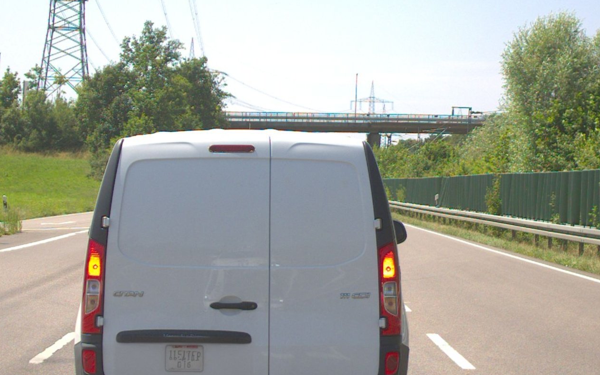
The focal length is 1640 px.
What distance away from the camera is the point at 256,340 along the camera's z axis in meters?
8.21

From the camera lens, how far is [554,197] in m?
41.1

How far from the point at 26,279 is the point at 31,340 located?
952 centimetres

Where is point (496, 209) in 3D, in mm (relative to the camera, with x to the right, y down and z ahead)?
(6236, 697, 51967)

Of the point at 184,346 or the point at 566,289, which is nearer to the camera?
the point at 184,346

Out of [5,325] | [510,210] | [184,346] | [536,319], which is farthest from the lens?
[510,210]

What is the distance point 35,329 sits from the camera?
649 inches

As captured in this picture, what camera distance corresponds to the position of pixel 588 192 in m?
36.4

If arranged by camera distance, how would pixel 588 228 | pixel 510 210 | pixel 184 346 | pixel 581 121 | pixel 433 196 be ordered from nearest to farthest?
pixel 184 346 < pixel 588 228 < pixel 510 210 < pixel 581 121 < pixel 433 196

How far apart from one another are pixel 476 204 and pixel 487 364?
4411 centimetres

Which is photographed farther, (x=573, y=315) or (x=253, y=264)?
(x=573, y=315)

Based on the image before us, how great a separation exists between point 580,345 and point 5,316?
6333 mm

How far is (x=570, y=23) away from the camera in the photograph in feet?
183

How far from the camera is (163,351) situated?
828cm

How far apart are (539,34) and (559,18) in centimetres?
123

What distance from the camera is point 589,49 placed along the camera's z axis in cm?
5479

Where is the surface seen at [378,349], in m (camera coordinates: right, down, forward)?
(0.40, 0.82, 8.28)

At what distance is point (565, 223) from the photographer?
3734 cm

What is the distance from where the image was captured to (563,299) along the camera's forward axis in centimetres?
2218

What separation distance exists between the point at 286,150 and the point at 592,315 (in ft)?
38.7

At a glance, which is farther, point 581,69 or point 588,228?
point 581,69

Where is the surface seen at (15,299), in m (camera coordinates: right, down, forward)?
(-3.53, 1.39, 20.30)

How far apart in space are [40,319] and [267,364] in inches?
396
